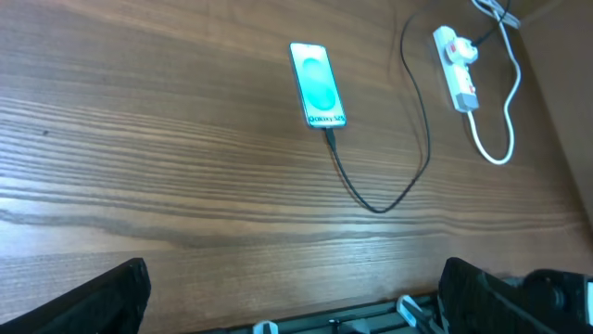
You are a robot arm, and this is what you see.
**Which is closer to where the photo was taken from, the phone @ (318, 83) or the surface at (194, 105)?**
the surface at (194, 105)

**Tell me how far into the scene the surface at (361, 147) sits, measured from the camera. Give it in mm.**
approx. 481 millimeters

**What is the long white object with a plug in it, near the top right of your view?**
A power strip.

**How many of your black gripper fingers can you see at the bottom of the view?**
Two black gripper fingers are visible.

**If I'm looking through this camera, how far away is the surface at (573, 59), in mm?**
approx. 800 millimeters

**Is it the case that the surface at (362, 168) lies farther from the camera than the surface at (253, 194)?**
yes

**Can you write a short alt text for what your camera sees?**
A phone with a lit screen lies on a wooden surface, connected to a dark cable, with a white power strip nearby.

